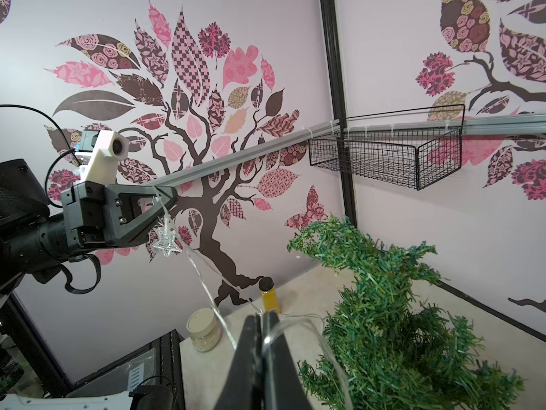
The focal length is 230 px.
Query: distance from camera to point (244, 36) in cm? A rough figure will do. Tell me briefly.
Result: Looks like 64 centimeters.
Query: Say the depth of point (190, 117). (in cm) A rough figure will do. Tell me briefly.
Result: It's 62 centimeters away.
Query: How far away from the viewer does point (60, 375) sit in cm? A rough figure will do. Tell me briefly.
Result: Approximately 61 centimeters.
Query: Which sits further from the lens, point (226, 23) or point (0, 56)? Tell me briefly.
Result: Probably point (226, 23).
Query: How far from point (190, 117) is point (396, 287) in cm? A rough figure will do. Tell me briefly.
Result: Roughly 61 centimeters.
